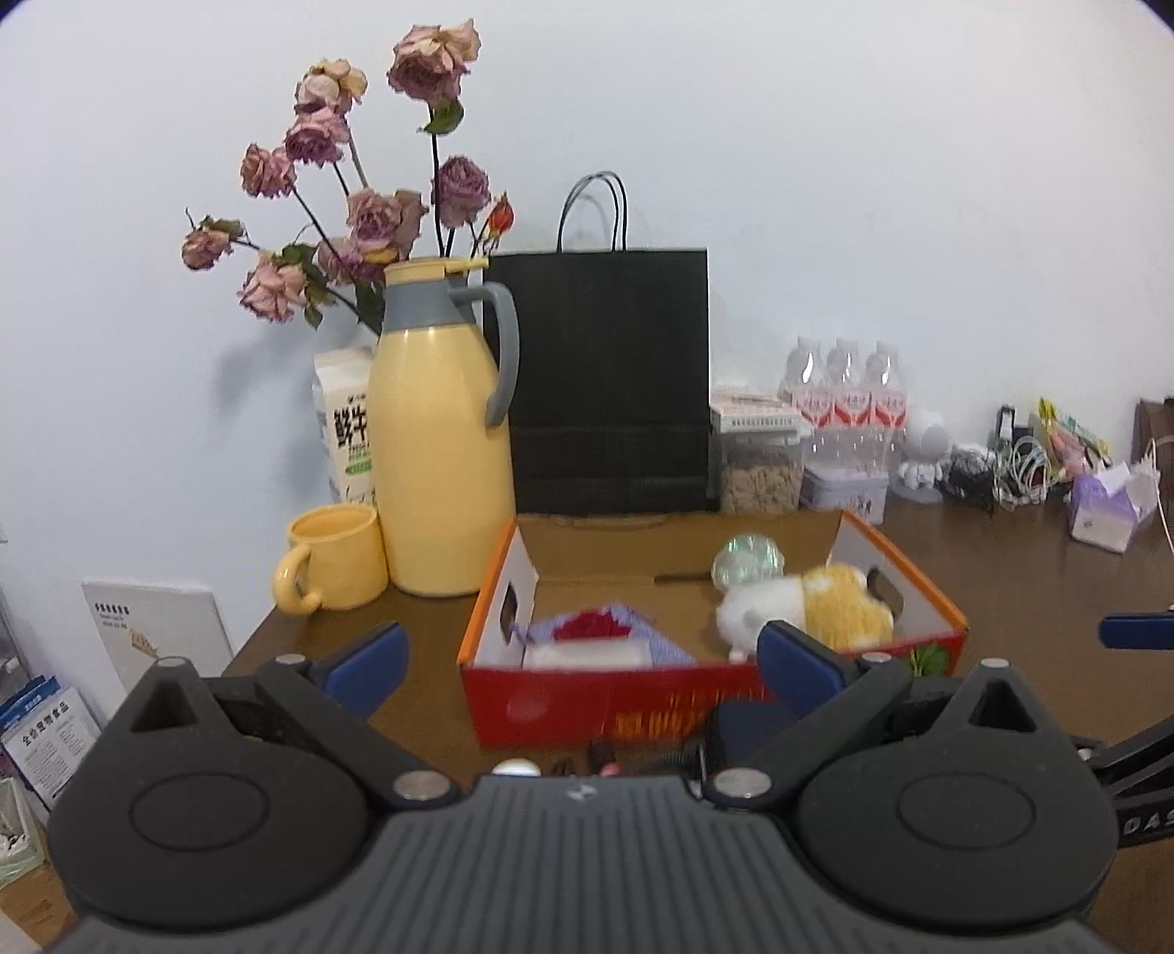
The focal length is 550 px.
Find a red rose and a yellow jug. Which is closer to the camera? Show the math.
Red rose: pixel (595, 625), depth ≈ 39.4 cm
Yellow jug: pixel (441, 456), depth ≈ 47.5 cm
Compare the depths: 39.4 < 47.5
Closer: red rose
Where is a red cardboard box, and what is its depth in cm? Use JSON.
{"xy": [660, 704], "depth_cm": 30.1}
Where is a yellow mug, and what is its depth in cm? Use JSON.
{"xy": [334, 557], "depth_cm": 47.3}
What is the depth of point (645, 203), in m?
0.643
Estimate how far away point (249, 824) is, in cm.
4.4
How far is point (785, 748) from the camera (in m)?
0.067
